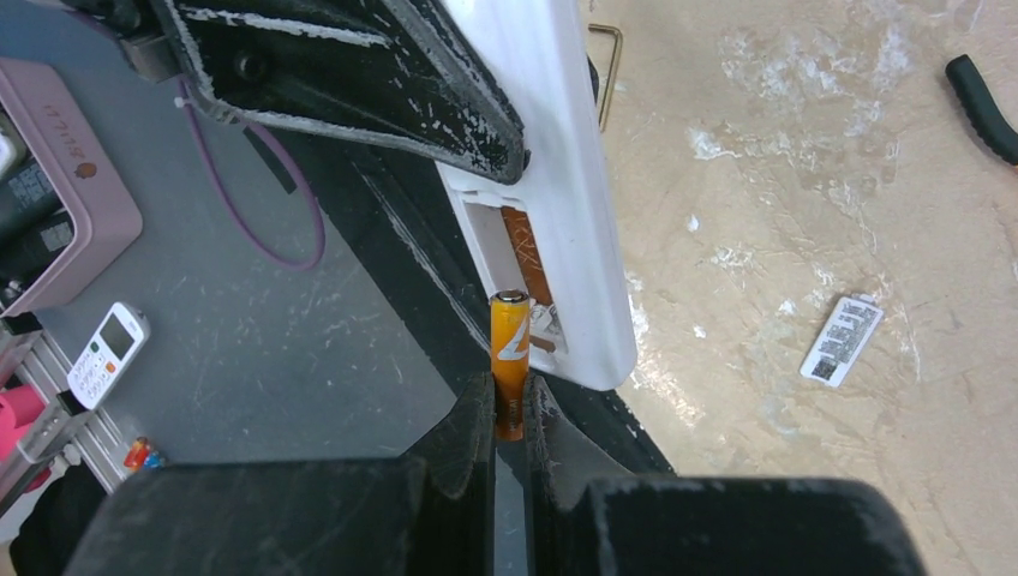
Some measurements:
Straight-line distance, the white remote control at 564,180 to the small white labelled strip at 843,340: 0.27m.
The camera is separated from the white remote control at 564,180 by 0.11m.
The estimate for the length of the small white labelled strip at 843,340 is 0.06m.
